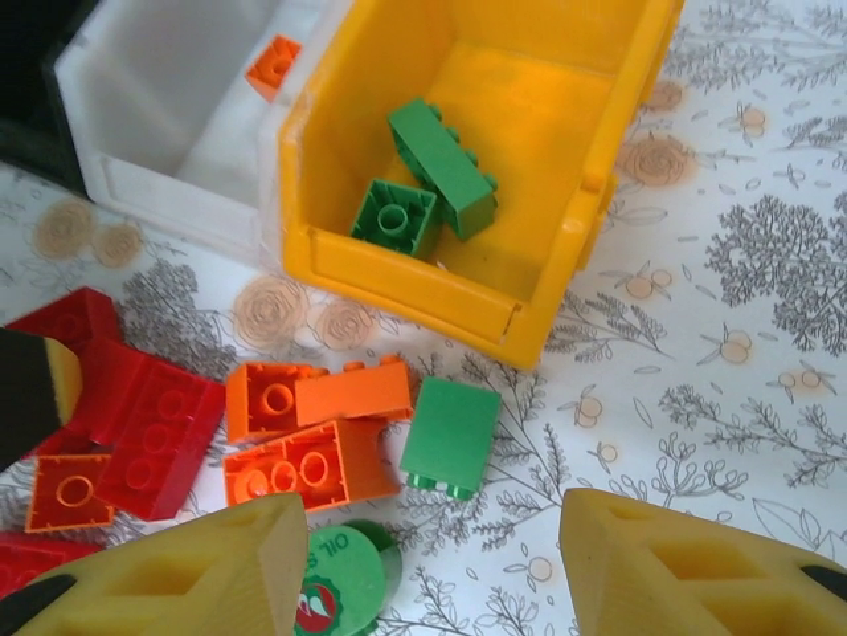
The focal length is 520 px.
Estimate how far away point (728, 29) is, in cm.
27.1
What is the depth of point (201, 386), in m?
0.232
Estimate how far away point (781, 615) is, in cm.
5.9
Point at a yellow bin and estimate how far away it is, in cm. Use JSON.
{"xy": [397, 285], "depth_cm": 21.4}
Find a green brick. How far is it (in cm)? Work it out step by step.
Position in the image: (450, 437)
Edges: (409, 428), (490, 449)
Size in the image = √((490 - 409)² + (449 - 428)²) = 84 px
Actual size ≈ 3.2 cm
Depth = focal length · actual size / size in the image = 520 · 3.2 / 84 = 19.8 cm
